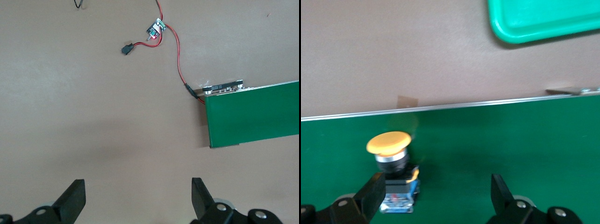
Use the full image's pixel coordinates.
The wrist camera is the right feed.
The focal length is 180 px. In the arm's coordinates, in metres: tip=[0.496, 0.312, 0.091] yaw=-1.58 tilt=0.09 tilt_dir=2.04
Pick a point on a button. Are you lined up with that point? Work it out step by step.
Button: pixel (392, 161)
Where the gripper would land: (443, 165)
Error right in the image ≈ -0.048 m
Error up in the image ≈ 0.012 m
Image right, in the arm's axes = (cos(yaw), sin(yaw)) = (cos(-1.58), sin(-1.58)) = (-0.009, -1.000)
Image up, in the arm's axes = (-sin(yaw), cos(yaw)) = (1.000, -0.009)
Move = error right * image right + error up * image up = -0.048 * (-0.009, -1.000) + 0.012 * (1.000, -0.009) = (0.012, 0.048) m
Target = tip + move = (0.496, 0.312) + (0.012, 0.048) = (0.508, 0.360) m
Distance to move = sqrt(0.012^2 + 0.048^2) = 0.049 m
Lined up (within 0.02 m)? 0.049 >= 0.02, so no
